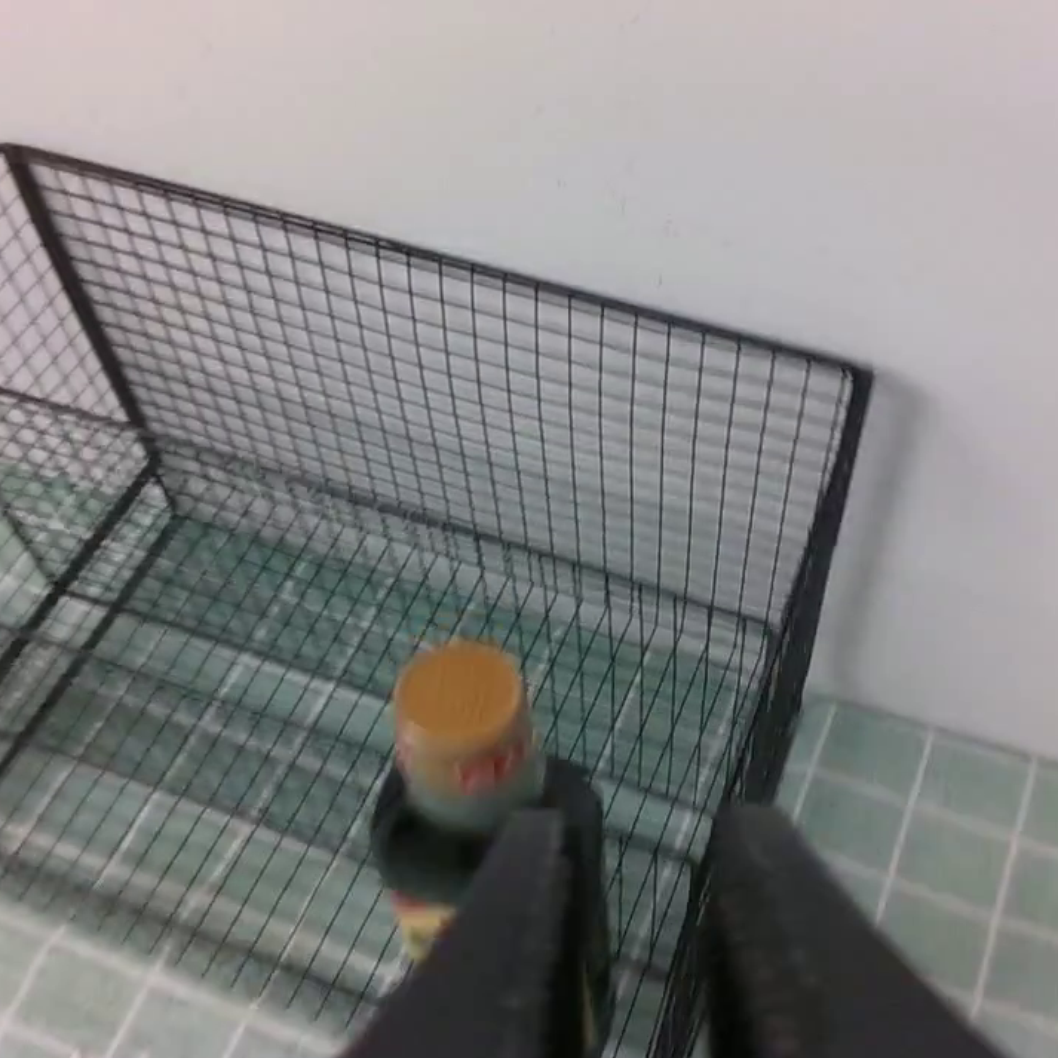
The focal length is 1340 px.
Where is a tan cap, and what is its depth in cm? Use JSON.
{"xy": [459, 684], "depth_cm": 35.0}
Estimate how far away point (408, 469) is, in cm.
65.1
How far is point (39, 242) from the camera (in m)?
0.618
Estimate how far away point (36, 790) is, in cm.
65.7
